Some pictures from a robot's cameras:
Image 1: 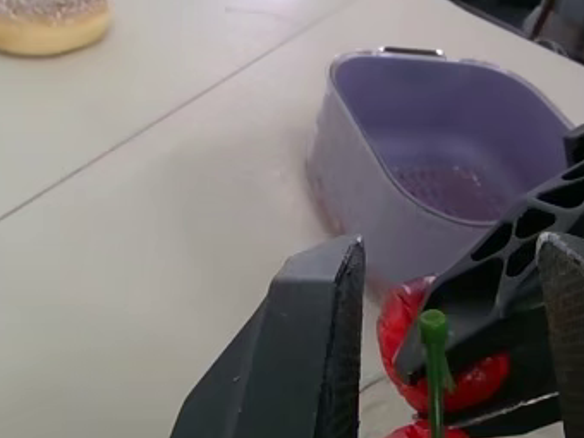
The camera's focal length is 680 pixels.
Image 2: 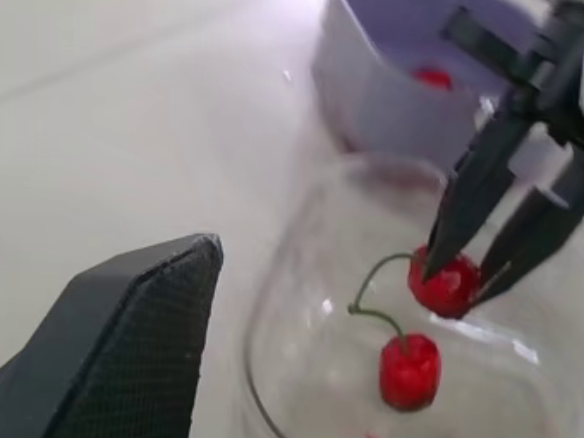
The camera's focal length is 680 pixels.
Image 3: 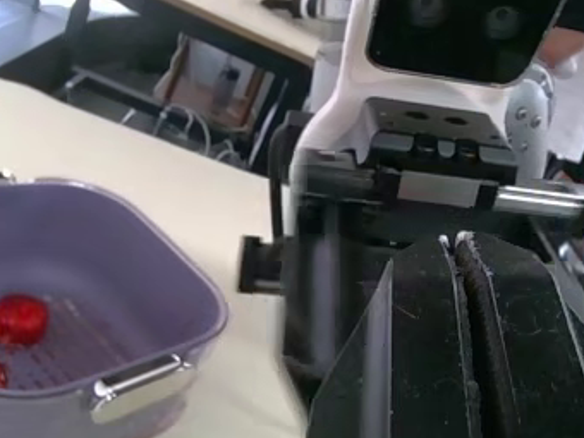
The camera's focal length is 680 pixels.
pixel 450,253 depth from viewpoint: 85 millimetres
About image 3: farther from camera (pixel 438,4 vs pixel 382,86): pixel 382,86
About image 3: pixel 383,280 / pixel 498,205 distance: 94 millimetres
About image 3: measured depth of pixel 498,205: 162 millimetres
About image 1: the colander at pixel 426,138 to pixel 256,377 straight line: 391 millimetres
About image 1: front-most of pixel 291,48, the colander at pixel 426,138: the colander at pixel 426,138
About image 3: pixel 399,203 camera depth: 163 millimetres
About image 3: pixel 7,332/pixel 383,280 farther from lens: pixel 7,332
